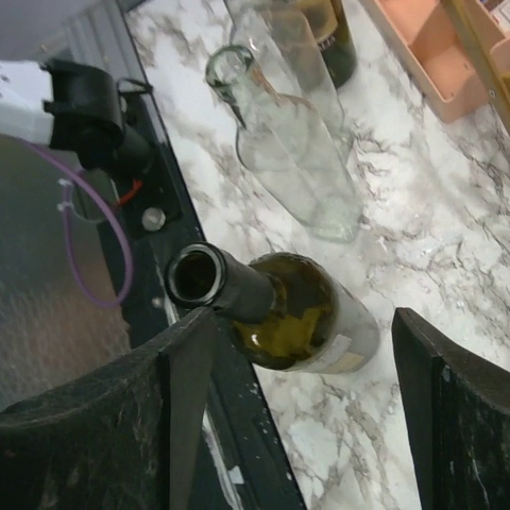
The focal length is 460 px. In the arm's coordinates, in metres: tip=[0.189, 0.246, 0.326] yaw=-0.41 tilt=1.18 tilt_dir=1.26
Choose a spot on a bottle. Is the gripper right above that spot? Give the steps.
Bottle: at (305, 326)
Going straight down, the gripper lands at: (396, 370)
Offset right in the picture ≈ -0.033 m
Offset up in the picture ≈ 0.014 m
Picture right, in the arm's axes = (cos(yaw), sin(yaw)) = (cos(-0.41), sin(-0.41)) = (0.917, -0.399)
Picture up, in the arm's axes = (-sin(yaw), cos(yaw)) = (0.399, 0.917)
Move = offset right * picture right + offset up * picture up = -0.033 * (0.917, -0.399) + 0.014 * (0.399, 0.917) = (-0.025, 0.026) m
Goal = tip + move = (0.189, 0.246) + (-0.025, 0.026) = (0.164, 0.272) m
Length of the move = sqrt((-0.025)^2 + 0.026^2) = 0.036 m
Lined up (within 0.02 m)? 0.036 >= 0.02, so no
